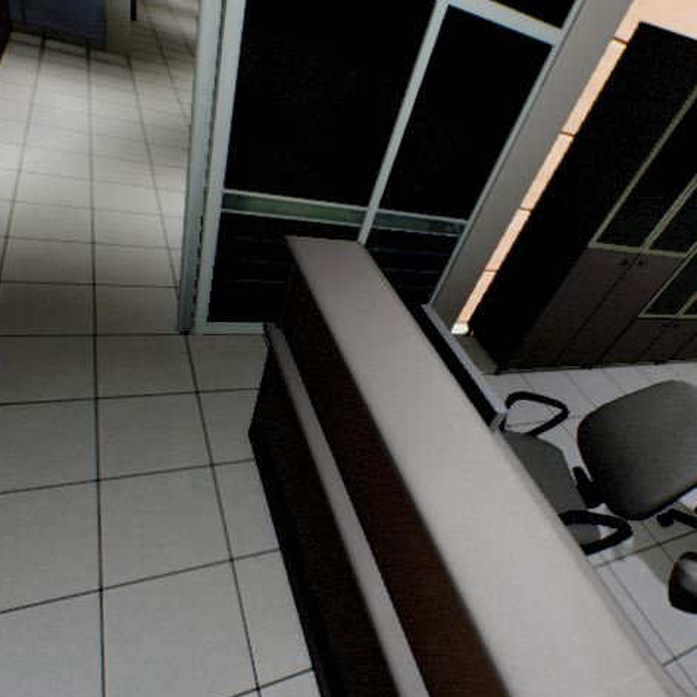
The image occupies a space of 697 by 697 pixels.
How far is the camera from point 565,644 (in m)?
0.88

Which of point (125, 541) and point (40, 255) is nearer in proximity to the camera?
point (125, 541)

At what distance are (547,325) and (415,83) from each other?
1.85m

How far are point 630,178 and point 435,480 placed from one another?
243 cm

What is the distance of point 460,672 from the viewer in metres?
1.01

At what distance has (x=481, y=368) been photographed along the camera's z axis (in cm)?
367

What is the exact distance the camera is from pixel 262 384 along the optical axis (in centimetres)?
229

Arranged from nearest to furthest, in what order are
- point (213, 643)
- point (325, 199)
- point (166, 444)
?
1. point (213, 643)
2. point (166, 444)
3. point (325, 199)

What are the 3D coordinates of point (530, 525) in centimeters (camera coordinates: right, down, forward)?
(43, 42, 108)

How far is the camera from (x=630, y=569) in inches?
102

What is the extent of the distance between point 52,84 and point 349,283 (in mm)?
5607

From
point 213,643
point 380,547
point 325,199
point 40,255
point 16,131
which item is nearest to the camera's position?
point 380,547

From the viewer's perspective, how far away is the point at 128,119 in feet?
17.4

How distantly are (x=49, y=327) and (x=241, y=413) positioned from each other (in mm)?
1211

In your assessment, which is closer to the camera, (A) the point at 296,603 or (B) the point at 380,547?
(B) the point at 380,547

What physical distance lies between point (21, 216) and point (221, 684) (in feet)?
11.0

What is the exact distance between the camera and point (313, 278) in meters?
1.63

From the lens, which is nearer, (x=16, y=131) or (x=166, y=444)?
(x=166, y=444)

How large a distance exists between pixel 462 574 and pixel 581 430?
1515 mm

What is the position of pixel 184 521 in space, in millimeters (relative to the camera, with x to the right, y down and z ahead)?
(-732, 779, 2080)

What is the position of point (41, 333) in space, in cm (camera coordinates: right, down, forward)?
(-171, -8, 267)

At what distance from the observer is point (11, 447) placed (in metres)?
2.12

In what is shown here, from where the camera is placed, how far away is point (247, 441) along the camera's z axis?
2.51 meters
